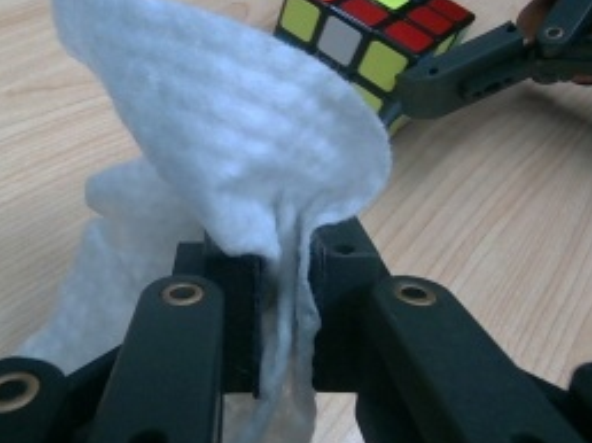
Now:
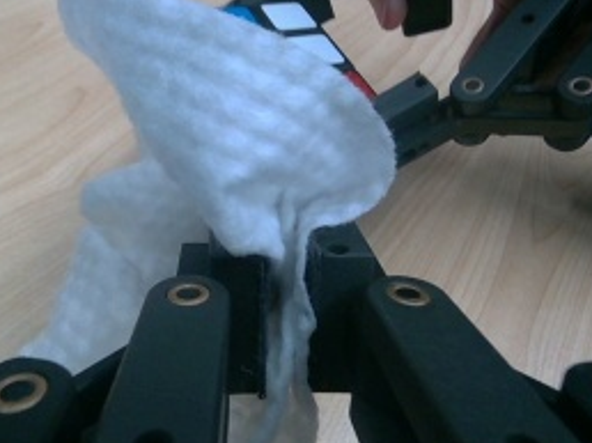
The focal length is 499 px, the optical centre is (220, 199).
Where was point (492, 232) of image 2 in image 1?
out of view
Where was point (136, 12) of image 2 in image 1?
moved
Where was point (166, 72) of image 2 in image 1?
moved
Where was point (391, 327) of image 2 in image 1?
on the gripper
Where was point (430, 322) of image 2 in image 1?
on the gripper
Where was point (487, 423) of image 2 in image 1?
on the gripper
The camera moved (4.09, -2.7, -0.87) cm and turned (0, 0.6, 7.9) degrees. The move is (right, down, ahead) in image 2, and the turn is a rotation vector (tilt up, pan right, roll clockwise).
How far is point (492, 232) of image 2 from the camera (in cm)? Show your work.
Match in image 1: out of view, so can't triangulate
Depth: about 22.8 cm
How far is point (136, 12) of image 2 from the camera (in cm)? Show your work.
Match in image 1: it moved, so can't triangulate
Depth: about 7.4 cm
